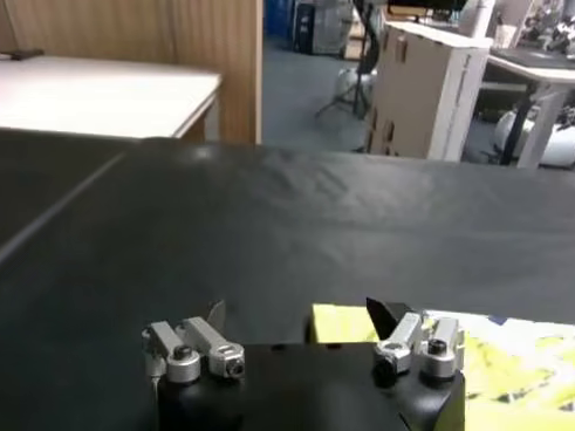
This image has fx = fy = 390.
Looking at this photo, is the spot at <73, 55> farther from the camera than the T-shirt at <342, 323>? yes
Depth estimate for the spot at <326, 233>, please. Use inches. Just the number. 15.9
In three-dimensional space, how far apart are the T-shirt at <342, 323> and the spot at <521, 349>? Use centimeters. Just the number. 12.0
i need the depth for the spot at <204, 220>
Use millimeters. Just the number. 413
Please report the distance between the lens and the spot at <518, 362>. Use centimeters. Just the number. 25.1
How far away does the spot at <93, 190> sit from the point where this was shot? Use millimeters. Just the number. 452
